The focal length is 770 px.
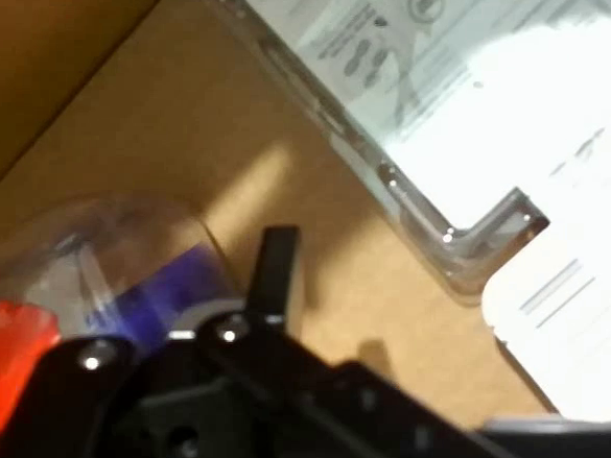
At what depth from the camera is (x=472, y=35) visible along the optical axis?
0.605 ft

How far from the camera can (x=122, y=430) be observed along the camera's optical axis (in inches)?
4.01

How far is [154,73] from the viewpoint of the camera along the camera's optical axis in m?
0.24

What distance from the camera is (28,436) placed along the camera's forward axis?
96 millimetres

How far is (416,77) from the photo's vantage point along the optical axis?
19.2 cm

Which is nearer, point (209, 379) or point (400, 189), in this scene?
point (209, 379)

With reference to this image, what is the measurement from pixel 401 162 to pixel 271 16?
53 millimetres

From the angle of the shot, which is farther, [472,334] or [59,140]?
[59,140]

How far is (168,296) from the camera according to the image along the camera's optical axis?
0.20 metres

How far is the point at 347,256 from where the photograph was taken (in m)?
0.22

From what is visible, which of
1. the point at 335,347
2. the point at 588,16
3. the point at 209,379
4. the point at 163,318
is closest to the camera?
the point at 209,379

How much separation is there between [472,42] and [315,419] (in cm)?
12.3

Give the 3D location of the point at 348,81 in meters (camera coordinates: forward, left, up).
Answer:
(0.199, -0.011, 0.039)

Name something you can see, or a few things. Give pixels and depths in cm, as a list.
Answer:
- pack (429, 29): 18.9 cm

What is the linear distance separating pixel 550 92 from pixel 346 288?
81mm

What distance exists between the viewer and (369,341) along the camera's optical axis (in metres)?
0.22

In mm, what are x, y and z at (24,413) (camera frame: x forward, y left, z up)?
(100, 35, -23)

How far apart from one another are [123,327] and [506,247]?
0.10m
